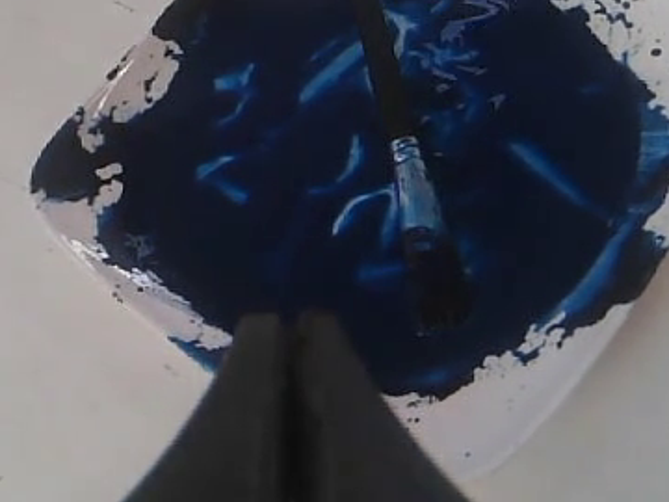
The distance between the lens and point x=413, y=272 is thirty-five centimetres.
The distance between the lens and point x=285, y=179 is thirty-eight centimetres.
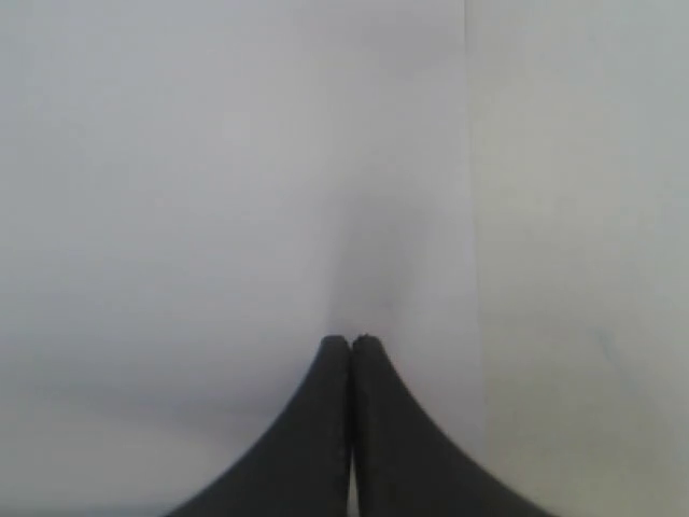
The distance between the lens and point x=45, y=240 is thirteen centimetres.
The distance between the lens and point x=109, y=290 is thirteen centimetres.
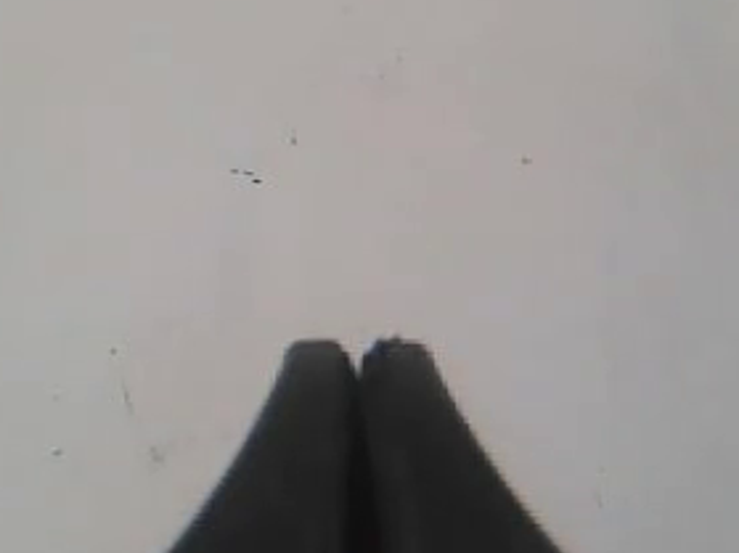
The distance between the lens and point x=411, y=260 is thirty centimetres.
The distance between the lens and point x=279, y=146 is thirty-three centimetres.
